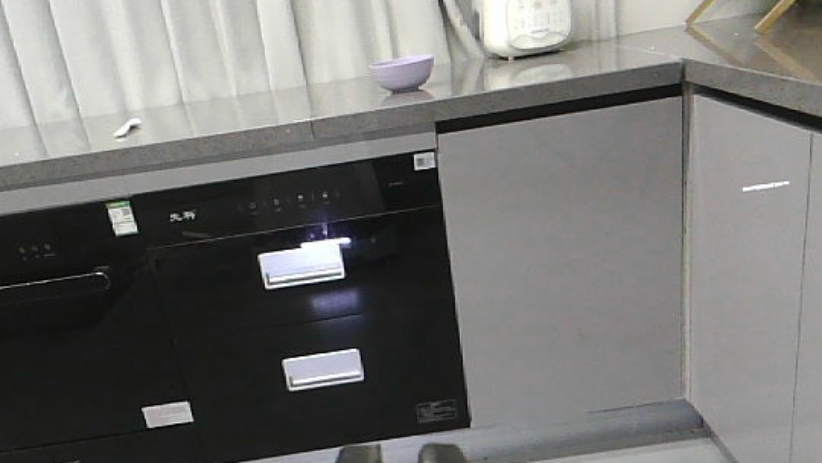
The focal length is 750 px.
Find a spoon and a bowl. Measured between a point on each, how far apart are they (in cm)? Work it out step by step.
Spoon: pixel (128, 127), depth ≈ 157.4 cm
Bowl: pixel (402, 73), depth ≈ 148.0 cm
Difference across the image ≈ 57.3 cm
Depth difference = 157.4 - 148.0 = 9.4 cm
Total distance = sqrt(difference across the image^2 + depth difference^2) = sqrt(57.3^2 + 9.4^2) = 58.1 cm
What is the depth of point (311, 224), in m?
1.462
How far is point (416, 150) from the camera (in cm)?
141.1
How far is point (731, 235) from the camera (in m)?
1.291
